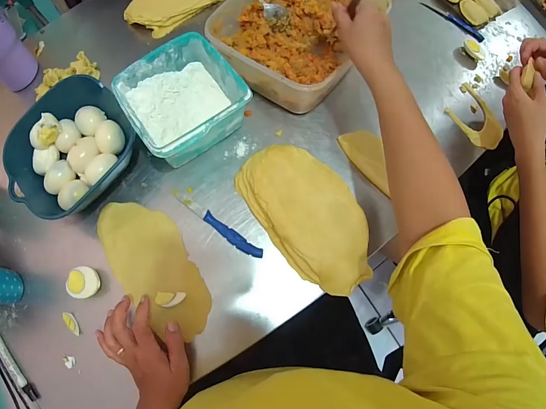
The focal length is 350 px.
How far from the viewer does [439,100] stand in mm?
530

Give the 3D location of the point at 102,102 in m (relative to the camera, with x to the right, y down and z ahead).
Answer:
(-0.244, -0.149, 0.443)

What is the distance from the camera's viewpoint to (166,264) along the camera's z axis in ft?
1.395

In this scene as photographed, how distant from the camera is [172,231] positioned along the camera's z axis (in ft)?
1.419

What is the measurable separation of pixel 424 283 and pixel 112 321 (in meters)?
0.334

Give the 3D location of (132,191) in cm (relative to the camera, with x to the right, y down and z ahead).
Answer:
(-19.3, -1.8, 45.1)

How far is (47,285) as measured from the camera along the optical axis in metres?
0.407

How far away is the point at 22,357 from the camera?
14.71 inches

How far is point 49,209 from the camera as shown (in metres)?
0.395

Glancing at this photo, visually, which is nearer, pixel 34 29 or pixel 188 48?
pixel 188 48

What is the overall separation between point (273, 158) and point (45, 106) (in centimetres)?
32.8

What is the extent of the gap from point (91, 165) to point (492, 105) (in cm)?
68.3

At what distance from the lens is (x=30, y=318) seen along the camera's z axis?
393 mm

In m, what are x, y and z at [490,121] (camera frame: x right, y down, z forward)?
(0.386, -0.146, 0.513)

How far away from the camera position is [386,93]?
34.8 cm

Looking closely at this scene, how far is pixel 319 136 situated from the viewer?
0.484 metres

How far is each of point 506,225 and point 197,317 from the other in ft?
1.886

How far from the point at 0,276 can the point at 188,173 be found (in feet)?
0.994

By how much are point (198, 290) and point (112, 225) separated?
5.76 inches
